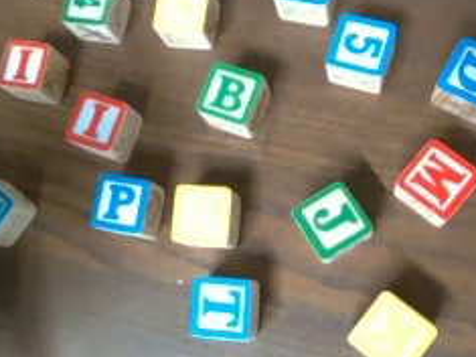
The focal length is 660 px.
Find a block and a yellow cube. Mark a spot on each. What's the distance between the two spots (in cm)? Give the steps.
Block: at (440, 181), depth ≈ 31.5 cm
Yellow cube: at (393, 335), depth ≈ 30.6 cm
Gap in the image plane ≈ 7.6 cm
Depth gap = 31.5 − 30.6 = 0.9 cm
Distance = √(gap in the image plane² + depth gap²) = √(7.6² + 0.9²) = 7.7 cm
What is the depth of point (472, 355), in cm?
32.1
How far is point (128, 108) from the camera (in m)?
0.37
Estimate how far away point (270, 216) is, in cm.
36.5
